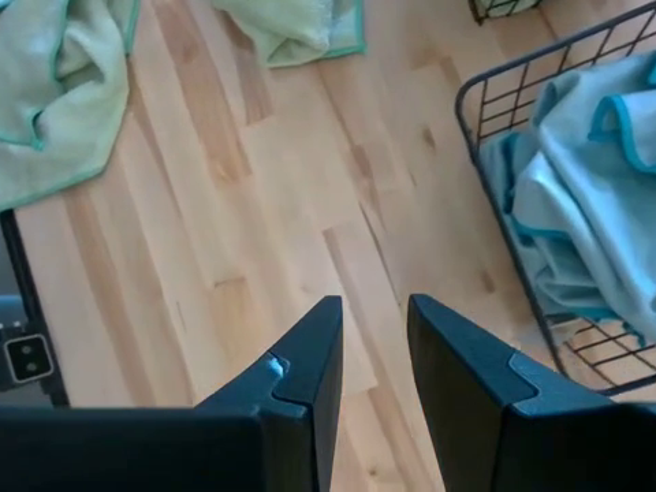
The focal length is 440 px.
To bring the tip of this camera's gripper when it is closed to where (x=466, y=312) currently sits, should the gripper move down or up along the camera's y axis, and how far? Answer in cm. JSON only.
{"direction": "down", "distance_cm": 4.2}

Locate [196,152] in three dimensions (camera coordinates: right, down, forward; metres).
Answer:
(-0.137, -0.097, 0.467)

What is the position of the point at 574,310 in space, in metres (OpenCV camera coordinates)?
(0.187, 0.049, 0.329)

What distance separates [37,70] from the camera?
1.540ft

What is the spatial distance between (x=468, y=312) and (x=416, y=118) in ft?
0.62

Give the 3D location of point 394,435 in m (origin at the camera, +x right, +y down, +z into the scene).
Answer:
(0.062, 0.176, 0.411)

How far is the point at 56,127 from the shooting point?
46.6 cm

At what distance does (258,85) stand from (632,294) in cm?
37.5

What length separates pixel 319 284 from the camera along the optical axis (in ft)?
1.42

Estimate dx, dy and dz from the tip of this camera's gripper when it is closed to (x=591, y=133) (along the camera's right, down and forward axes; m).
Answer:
(0.168, -0.096, 0.191)

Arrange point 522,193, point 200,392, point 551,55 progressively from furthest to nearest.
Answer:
point 200,392 > point 551,55 > point 522,193

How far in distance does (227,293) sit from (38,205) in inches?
9.62

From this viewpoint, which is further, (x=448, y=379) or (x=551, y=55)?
(x=551, y=55)

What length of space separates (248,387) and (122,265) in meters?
0.46

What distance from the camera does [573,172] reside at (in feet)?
0.95

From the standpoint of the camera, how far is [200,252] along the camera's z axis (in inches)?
18.08

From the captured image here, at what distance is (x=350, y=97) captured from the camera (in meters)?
0.44

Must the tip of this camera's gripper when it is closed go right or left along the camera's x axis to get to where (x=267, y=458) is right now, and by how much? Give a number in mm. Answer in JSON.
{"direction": "left", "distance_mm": 19}

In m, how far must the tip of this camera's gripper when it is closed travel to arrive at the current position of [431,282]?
0.31

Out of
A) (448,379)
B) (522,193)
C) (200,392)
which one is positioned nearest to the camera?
(448,379)

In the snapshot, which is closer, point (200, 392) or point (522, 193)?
point (522, 193)

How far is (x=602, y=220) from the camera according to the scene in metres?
0.27

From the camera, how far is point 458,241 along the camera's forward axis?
409 mm

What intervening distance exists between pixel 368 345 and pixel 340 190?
0.493 feet

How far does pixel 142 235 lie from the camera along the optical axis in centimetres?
47.4

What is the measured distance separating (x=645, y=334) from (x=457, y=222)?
0.18m
